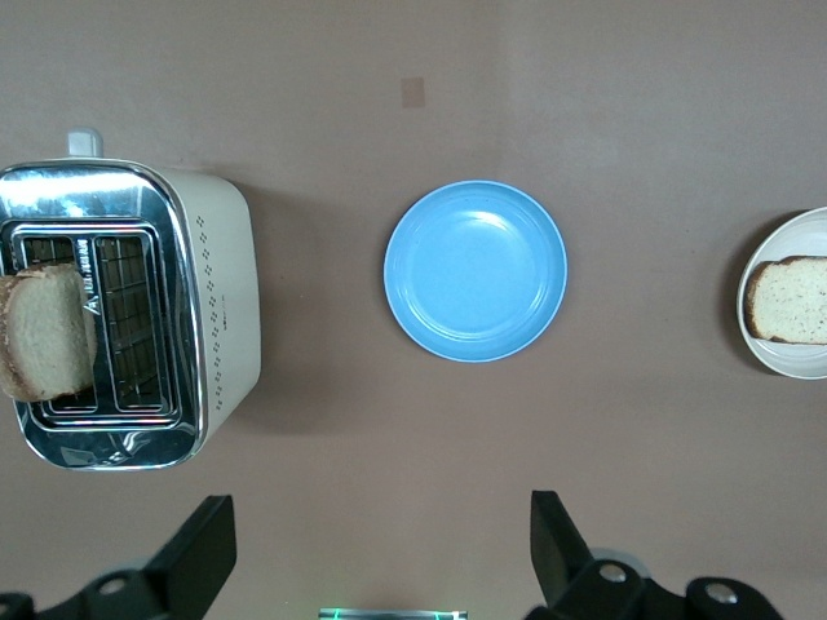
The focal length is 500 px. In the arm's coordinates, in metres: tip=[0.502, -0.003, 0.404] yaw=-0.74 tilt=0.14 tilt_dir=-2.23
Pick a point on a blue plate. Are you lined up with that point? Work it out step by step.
Blue plate: at (474, 258)
Where the gripper would land: (403, 291)
Offset right in the image: about 0.079 m
Offset up in the image: about 0.034 m
Image right, in the arm's axes = (cos(yaw), sin(yaw)) = (cos(-0.74), sin(-0.74)) = (0.738, -0.674)
Image up, in the arm's axes = (-sin(yaw), cos(yaw)) = (0.674, 0.738)
Move = offset right * image right + offset up * image up = 0.079 * (0.738, -0.674) + 0.034 * (0.674, 0.738) = (0.081, -0.028) m
New position = tip + move = (0.502, -0.003) + (0.081, -0.028) = (0.583, -0.031) m
Length of the move = sqrt(0.081^2 + (-0.028)^2) = 0.086 m
Lined up (within 0.02 m)? 0.086 >= 0.02, so no
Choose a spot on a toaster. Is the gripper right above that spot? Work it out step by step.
Toaster: at (157, 239)
Where the gripper would land: (403, 291)
Offset right in the image: about -0.181 m
Offset up in the image: about 0.073 m
Image right, in the arm's axes = (cos(yaw), sin(yaw)) = (cos(-0.74), sin(-0.74)) = (0.738, -0.674)
Image up, in the arm's axes = (-sin(yaw), cos(yaw)) = (0.674, 0.738)
Move = offset right * image right + offset up * image up = -0.181 * (0.738, -0.674) + 0.073 * (0.674, 0.738) = (-0.084, 0.176) m
New position = tip + move = (0.502, -0.003) + (-0.084, 0.176) = (0.418, 0.173) m
Length of the move = sqrt((-0.084)^2 + 0.176^2) = 0.195 m
Lined up (within 0.02 m)? 0.195 >= 0.02, so no
